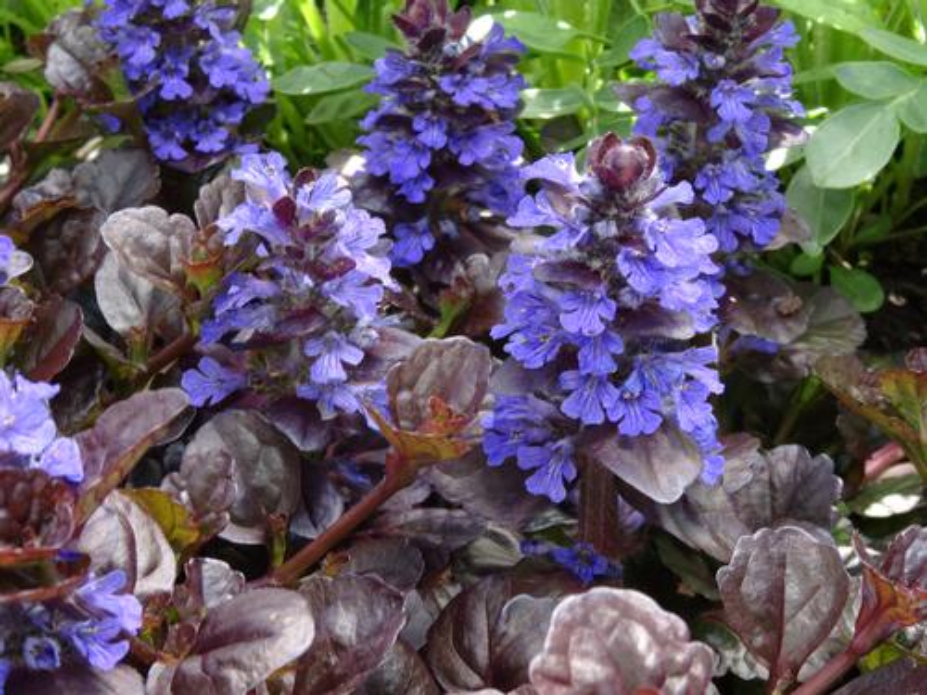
Prompt: What's nearer the camera in this picture, the reddish stem at <342, 527> or the green leaf at <321, 78>?
Response: the reddish stem

